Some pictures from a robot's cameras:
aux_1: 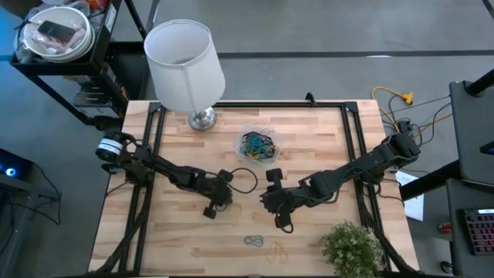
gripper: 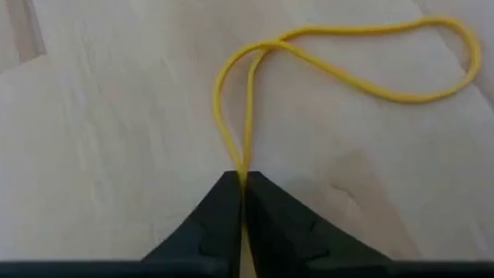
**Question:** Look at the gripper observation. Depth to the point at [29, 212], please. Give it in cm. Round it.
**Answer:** 10 centimetres or so.

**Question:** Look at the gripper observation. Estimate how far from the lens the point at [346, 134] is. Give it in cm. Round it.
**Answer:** Close to 10 centimetres.

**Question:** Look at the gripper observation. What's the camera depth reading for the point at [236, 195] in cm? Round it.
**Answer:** Approximately 9 centimetres.

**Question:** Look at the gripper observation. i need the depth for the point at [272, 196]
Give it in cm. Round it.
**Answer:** Somewhere near 9 centimetres.

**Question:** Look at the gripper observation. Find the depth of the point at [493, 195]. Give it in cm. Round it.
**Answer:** Roughly 10 centimetres from the viewpoint.

